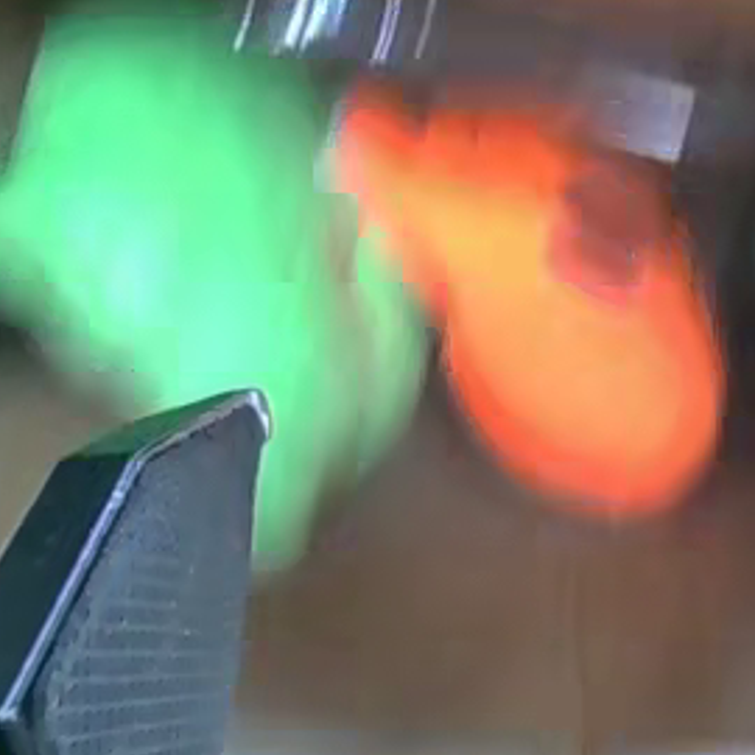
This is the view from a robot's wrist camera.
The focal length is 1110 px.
Could the gripper sweep through the whole right half of the photo and hit the orange plush toy near (541, 244)?
Answer: yes
If the photo is flipped horizontally, on which side of the green toy near (155, 227) would the orange plush toy near (541, 244) appear: right or left?
Answer: left
